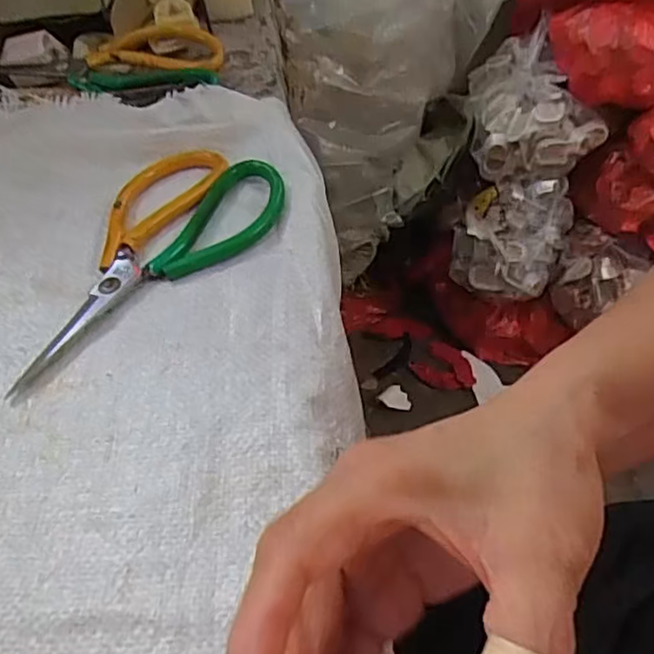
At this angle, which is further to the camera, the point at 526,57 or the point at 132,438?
the point at 526,57

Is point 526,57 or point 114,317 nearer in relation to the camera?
point 114,317

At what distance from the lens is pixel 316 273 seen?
35.8cm

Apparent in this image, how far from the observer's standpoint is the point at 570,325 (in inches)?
43.31

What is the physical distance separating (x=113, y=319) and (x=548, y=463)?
9.47 inches

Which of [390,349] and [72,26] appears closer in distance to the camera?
[72,26]

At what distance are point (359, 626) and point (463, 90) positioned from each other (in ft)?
3.493

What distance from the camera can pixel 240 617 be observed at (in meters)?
0.153

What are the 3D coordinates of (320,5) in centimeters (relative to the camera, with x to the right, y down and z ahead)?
(-0.9, -45.2, 90.5)

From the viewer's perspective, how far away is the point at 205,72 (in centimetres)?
48.0

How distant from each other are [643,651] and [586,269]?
32.25 inches

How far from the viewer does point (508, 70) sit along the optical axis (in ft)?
3.544

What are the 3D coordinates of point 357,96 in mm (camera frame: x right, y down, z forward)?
(43, -334, 934)

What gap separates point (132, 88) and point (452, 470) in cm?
41.2

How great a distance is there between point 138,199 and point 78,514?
0.197 metres

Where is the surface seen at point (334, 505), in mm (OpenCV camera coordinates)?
(2, 45, 165)

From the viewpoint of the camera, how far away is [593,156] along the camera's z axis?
1.039m

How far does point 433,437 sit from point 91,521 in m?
0.164

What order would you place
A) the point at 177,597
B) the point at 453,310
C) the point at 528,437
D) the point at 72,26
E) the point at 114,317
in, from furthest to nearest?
the point at 453,310 → the point at 72,26 → the point at 114,317 → the point at 177,597 → the point at 528,437

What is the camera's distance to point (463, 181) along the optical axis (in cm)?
123.1

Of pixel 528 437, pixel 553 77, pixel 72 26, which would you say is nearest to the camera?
pixel 528 437

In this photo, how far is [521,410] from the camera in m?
0.201

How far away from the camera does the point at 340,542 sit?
0.161 metres
